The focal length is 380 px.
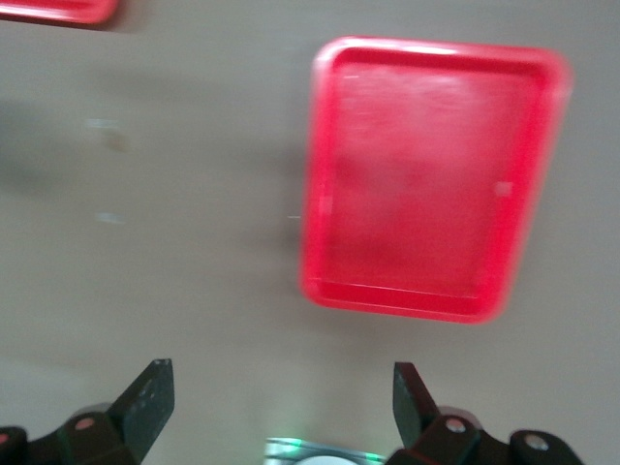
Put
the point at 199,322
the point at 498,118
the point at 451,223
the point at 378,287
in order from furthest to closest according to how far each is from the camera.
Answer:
1. the point at 199,322
2. the point at 378,287
3. the point at 451,223
4. the point at 498,118

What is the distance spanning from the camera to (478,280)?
0.503 meters

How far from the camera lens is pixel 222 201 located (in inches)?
19.89

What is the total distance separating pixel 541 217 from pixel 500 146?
107 mm

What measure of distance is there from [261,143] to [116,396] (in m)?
0.522

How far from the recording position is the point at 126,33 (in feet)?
1.453

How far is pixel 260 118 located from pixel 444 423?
419 millimetres

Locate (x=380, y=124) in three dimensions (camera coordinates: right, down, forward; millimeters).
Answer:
(81, -131, 447)

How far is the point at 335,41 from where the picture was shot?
0.422 m

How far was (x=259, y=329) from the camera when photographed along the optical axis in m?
0.572

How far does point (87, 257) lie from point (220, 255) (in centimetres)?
20.9

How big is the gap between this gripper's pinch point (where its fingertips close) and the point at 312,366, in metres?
0.447

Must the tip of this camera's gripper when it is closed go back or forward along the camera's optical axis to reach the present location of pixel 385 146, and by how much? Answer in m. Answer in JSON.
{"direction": "forward", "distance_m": 0.292}

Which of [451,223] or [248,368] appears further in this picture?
[248,368]

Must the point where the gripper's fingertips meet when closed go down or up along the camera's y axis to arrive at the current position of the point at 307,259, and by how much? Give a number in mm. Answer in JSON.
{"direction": "up", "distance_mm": 27}

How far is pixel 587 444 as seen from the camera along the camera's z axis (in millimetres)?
579

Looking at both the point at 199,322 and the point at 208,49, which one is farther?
the point at 199,322

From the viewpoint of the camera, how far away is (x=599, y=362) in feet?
1.731

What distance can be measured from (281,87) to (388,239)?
234 millimetres

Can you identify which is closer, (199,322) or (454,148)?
(454,148)

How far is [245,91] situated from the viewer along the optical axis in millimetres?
452

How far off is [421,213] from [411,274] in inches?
3.44

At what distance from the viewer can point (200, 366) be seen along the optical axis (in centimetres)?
61.0

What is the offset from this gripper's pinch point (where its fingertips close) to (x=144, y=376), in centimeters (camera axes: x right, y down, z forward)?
(-4.9, -0.9, -3.2)

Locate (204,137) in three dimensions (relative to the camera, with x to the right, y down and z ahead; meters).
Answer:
(-0.137, -0.124, 0.477)

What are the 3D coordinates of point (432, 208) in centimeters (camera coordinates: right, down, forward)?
(15.3, -3.2, 47.6)

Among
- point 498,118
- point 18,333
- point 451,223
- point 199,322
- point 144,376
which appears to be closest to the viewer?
point 144,376
